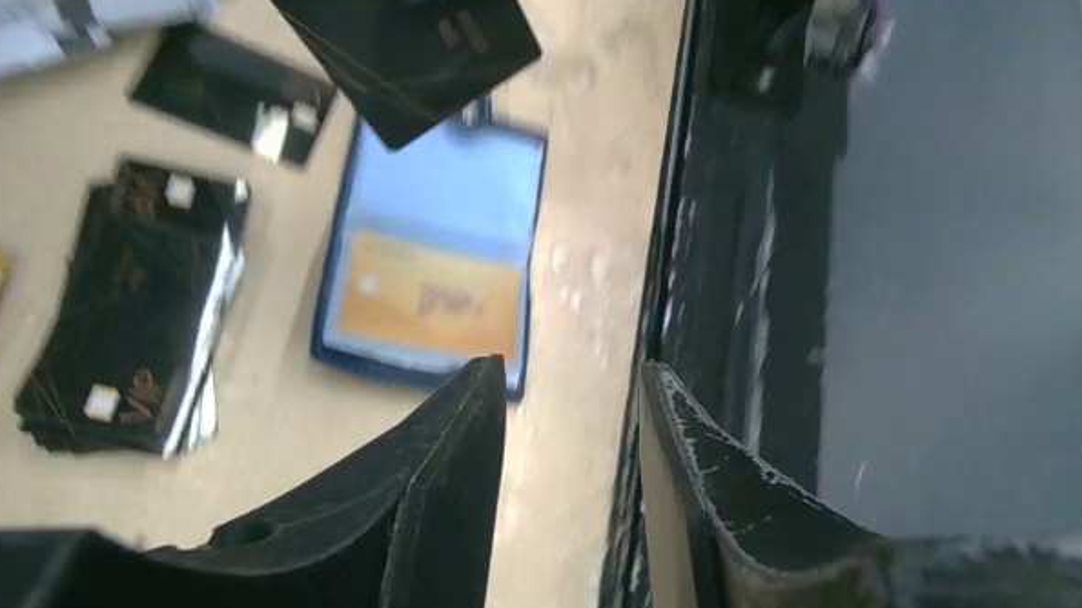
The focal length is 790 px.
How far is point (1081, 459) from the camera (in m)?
0.557
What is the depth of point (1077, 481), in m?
0.550
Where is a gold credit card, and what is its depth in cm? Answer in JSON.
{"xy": [430, 297], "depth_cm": 37.8}
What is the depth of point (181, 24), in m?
0.383
